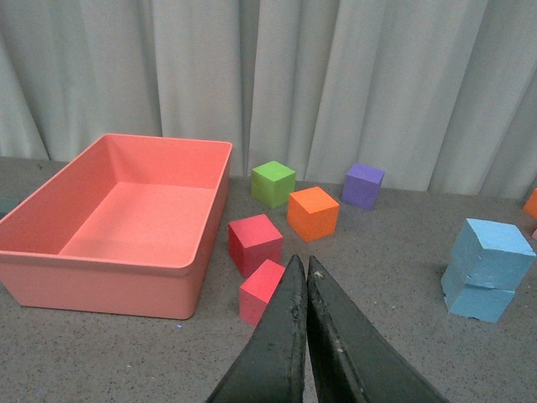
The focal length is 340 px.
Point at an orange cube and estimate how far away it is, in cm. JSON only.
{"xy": [312, 211], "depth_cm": 52.2}
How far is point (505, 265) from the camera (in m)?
0.38
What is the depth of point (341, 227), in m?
0.59
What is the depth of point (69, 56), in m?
0.63
